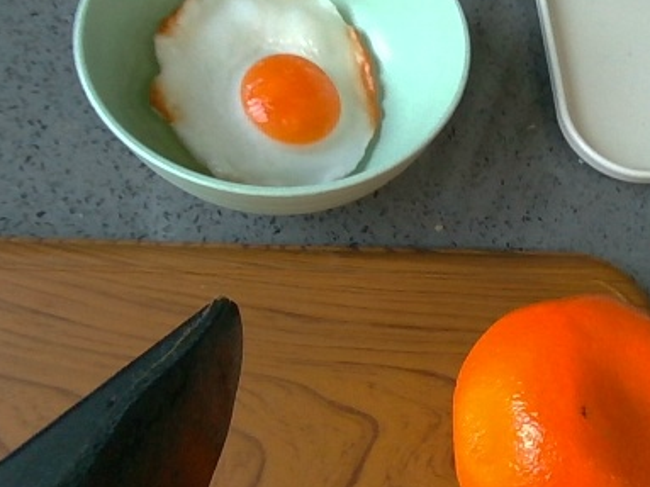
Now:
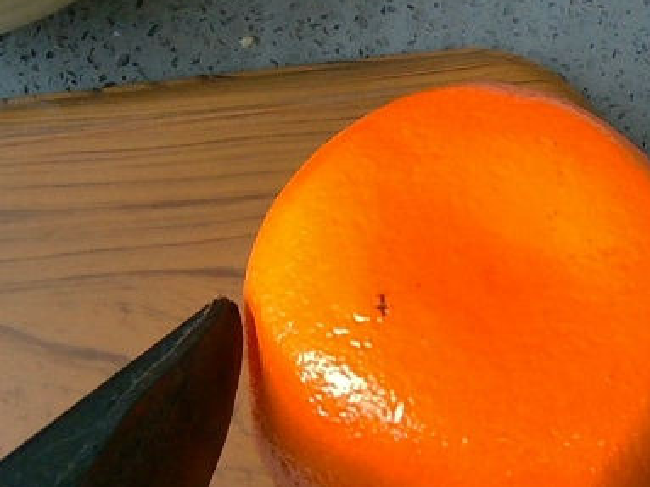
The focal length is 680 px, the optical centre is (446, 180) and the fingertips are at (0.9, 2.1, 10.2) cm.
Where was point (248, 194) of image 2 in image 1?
[446, 327]
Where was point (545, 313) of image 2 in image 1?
out of view
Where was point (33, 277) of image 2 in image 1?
[321, 358]
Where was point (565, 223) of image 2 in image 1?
out of view
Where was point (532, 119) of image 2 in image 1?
[643, 327]
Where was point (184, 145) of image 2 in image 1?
[410, 291]
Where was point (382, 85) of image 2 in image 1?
[527, 271]
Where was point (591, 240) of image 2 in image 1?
out of view
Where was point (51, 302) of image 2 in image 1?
[331, 375]
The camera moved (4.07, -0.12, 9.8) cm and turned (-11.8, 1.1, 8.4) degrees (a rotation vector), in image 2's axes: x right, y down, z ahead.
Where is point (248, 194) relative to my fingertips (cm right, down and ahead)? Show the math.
In image 1: (446, 327)
Lens distortion: small
Without the rotation = (446, 327) rotated by (11.8, -1.1, -8.4) degrees = (444, 185)
Parallax in x = 444 - 248 = 196 px
Pixels from centre = 444 - 446 = -2 px
Depth = (focal length * move right - pixels from centre * move ahead) / parallax = (680 * 4.07 - (-2) * 9.8) / 196 = (2767.6 - (-19.6)) / 196 = 2787.2 / 196 = 14.2 cm
Right of the camera = (x - centre x) * depth / focal length = (248 - 446) * 14.2 / 680 = -4.1 cm
Down from the camera = (y - centre y) * depth / focal length = (194 - 180) * 14.2 / 680 = 0.3 cm
Offset = (right, down, depth) - fingertips = (-4.1, 0.3, 14.2) - (0.9, 2.1, 10.2) = (-5.0, -1.8, 4.0) cm
Would closing now pinch that exact spot? no
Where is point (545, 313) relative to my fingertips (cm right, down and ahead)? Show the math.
In image 1: out of view, so can't triangulate
Depth ≈ 8.3 cm
Right of the camera = (x - centre x) * depth / focal length = (545 - 446) * 8.3 / 680 = 1.2 cm
Down from the camera = (y - centre y) * depth / focal length = (313 - 180) * 8.3 / 680 = 1.6 cm
Offset = (right, down, depth) - fingertips = (1.2, 1.6, 8.3) - (0.9, 2.1, 10.2) = (0.3, -0.5, -1.9) cm
Would closing now pinch that exact spot? maybe
